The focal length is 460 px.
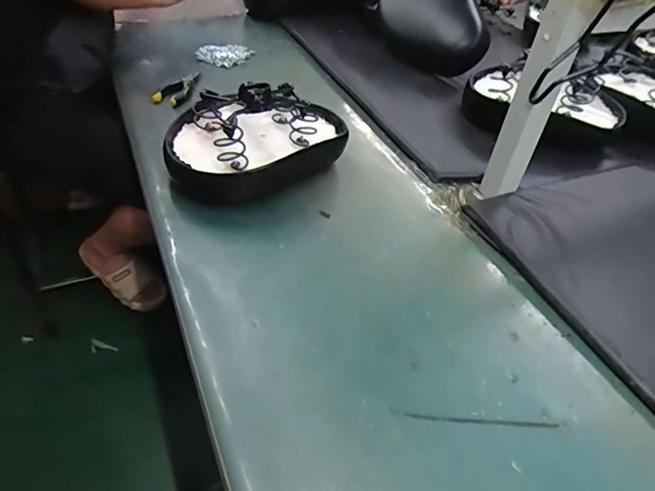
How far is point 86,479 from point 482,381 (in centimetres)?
94.5

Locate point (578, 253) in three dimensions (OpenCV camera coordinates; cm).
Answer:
(34.1, 1.2, 62.4)

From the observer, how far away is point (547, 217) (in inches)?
26.83

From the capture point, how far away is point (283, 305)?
556 mm

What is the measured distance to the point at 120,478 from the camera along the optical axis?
103.4 centimetres

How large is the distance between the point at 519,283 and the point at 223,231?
0.41 m

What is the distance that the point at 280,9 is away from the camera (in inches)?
46.95

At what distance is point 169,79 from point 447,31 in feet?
2.00

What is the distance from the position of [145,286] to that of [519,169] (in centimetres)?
98.1

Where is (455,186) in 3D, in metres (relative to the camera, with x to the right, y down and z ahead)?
(0.212, -0.097, 0.760)

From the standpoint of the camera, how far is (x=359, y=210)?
70.3 cm

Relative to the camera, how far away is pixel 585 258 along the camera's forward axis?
24.30 inches

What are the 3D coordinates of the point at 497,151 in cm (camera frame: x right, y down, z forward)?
(25.3, -13.9, 68.3)

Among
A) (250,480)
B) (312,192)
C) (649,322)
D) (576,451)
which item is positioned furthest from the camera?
(312,192)

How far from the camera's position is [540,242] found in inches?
25.16

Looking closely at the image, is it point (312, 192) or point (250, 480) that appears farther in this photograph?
point (312, 192)

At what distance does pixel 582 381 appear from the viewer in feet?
1.66

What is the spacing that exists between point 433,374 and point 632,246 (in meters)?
0.36

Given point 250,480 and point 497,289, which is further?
point 497,289

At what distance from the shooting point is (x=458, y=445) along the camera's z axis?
1.462 feet

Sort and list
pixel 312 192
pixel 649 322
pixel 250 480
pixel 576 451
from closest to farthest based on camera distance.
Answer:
pixel 250 480 < pixel 576 451 < pixel 649 322 < pixel 312 192

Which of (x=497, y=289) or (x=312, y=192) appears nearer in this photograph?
(x=497, y=289)

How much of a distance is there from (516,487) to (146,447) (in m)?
0.92
